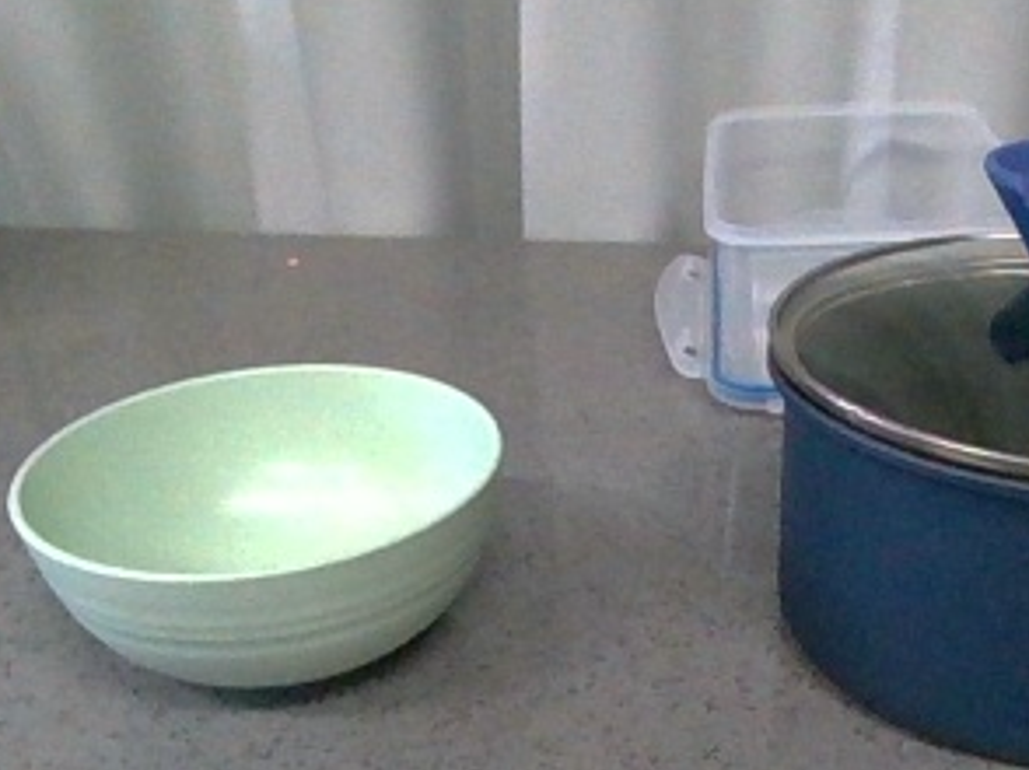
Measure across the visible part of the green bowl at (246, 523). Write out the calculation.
Physical size ≈ 12.4 cm
Opposite edges: (15, 525), (488, 525)
Size in pixels = 488 − 15 = 473 px
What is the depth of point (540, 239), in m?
0.763
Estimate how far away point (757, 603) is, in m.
0.437
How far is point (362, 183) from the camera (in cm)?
76.1
